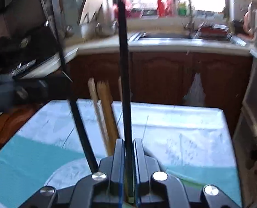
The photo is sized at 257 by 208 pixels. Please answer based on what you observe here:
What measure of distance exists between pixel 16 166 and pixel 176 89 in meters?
0.92

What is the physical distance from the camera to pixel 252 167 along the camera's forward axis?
28.89 inches

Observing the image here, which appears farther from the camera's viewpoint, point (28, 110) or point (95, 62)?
point (95, 62)

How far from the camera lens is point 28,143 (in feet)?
1.46

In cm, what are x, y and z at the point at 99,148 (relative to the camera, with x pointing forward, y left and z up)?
(42.0, 7.5, -11.5)

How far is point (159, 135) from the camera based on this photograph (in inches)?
17.32

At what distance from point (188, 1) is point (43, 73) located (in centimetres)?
122.4

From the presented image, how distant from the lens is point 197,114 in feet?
1.63

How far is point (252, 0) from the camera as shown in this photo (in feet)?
2.93

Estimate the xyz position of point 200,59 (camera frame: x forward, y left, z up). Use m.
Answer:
(0.871, -0.412, 0.254)

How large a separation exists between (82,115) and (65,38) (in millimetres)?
876

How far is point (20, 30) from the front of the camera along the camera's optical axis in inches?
34.87

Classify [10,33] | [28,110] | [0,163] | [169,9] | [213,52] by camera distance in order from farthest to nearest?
[169,9] → [10,33] → [213,52] → [28,110] → [0,163]

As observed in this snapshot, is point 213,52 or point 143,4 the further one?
point 143,4

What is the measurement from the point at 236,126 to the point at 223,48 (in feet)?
1.93

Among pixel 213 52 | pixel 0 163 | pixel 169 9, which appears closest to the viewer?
pixel 0 163

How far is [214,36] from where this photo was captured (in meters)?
0.95

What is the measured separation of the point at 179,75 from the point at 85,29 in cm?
76.1

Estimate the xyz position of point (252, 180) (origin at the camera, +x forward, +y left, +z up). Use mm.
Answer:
(686, -706, -446)

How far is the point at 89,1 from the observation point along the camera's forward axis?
100.1cm

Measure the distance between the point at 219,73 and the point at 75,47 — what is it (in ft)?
3.03

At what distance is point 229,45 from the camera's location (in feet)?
2.67
